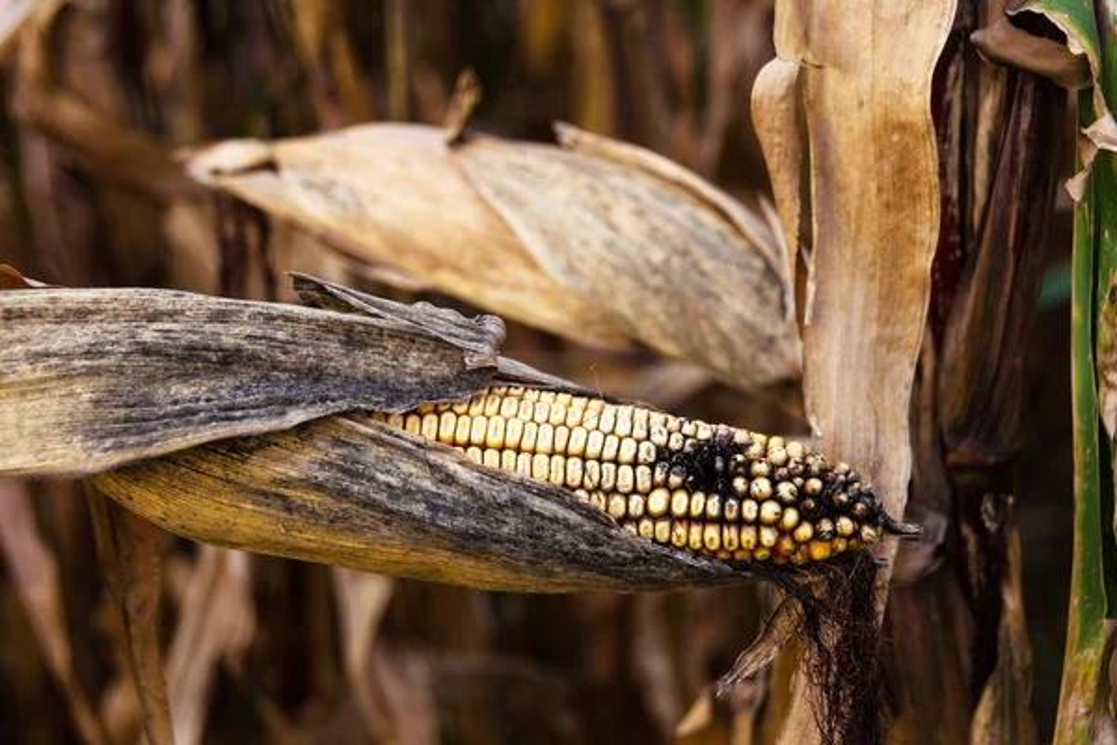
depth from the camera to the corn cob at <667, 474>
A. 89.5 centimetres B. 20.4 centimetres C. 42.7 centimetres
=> C. 42.7 centimetres
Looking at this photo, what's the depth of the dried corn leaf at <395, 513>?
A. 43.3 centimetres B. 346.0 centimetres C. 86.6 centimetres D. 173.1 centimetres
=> A. 43.3 centimetres
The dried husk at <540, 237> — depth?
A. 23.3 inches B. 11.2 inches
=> A. 23.3 inches
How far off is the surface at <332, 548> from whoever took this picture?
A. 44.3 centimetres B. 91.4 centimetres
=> A. 44.3 centimetres
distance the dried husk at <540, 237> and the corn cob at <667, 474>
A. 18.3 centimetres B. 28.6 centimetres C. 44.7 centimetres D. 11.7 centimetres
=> A. 18.3 centimetres
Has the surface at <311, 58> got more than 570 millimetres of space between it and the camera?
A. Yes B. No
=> A. Yes
